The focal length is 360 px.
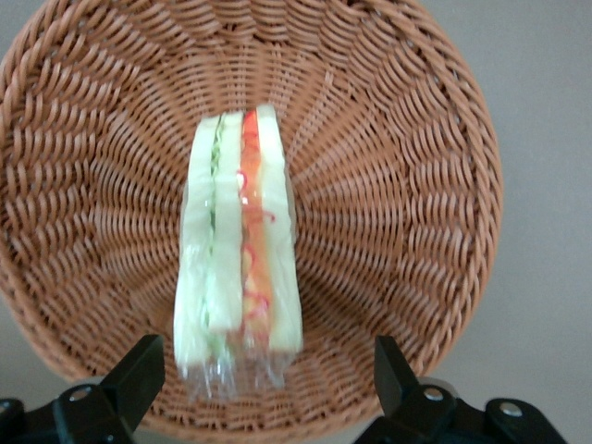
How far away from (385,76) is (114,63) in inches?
6.27

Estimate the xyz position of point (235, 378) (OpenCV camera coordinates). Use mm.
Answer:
(-25, 61, 144)

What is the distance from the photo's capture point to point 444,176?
0.214 meters

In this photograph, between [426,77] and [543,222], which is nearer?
[426,77]

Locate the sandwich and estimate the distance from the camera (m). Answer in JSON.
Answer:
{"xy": [240, 268], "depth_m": 0.144}

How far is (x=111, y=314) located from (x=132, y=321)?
1.5 cm

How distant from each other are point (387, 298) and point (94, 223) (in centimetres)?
20.9

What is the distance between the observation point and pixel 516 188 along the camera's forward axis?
245 mm

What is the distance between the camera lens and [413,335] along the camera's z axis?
227mm

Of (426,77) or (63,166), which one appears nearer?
(426,77)

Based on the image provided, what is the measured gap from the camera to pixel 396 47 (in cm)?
19.1

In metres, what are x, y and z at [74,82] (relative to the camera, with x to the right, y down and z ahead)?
(-0.127, -0.082, 0.202)

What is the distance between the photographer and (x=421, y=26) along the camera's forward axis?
0.179 metres

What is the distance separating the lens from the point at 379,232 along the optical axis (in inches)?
9.52

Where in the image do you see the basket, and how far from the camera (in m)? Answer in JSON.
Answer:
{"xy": [406, 177], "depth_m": 0.238}

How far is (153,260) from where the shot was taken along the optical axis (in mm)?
245

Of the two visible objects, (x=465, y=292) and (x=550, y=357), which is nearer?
(x=465, y=292)

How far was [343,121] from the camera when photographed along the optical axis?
0.751 feet

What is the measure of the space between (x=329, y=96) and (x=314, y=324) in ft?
0.507
